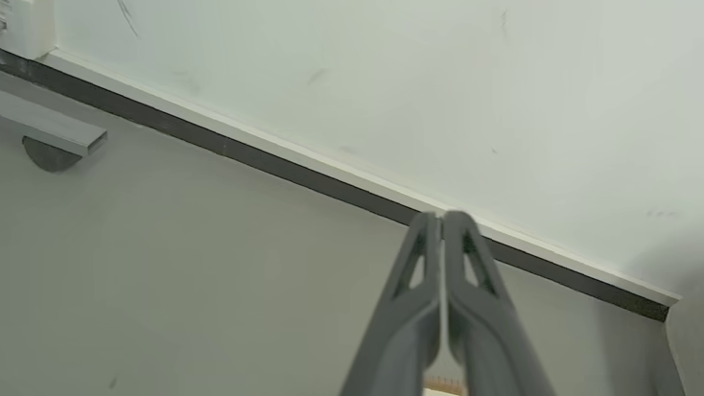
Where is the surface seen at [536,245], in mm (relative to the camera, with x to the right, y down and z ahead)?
(315, 83, 766)

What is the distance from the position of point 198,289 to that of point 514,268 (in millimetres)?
514

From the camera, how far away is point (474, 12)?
571 mm

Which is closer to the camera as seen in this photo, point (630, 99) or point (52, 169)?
point (630, 99)

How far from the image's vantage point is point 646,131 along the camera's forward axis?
60.3 cm

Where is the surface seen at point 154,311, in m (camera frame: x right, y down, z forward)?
(-0.228, 0.133, 0.593)

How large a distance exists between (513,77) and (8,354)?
2.144ft

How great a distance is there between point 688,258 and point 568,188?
0.872 feet

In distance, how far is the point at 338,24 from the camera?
0.627 metres

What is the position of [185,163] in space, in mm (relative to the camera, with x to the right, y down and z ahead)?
(-255, -55, 776)

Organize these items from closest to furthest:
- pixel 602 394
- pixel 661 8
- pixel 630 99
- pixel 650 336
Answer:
pixel 661 8, pixel 630 99, pixel 602 394, pixel 650 336

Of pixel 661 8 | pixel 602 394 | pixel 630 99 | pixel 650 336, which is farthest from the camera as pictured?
pixel 650 336

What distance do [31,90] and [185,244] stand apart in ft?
1.122

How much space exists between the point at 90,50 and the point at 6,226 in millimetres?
286

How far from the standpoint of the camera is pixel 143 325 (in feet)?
1.896

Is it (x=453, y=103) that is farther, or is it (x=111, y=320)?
(x=453, y=103)

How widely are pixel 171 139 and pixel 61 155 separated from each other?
16.2 centimetres

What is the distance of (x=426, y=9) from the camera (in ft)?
1.918

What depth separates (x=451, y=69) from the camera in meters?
0.624

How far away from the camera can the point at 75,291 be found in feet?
1.924

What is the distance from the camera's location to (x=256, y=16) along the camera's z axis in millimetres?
650

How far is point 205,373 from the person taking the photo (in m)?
0.556
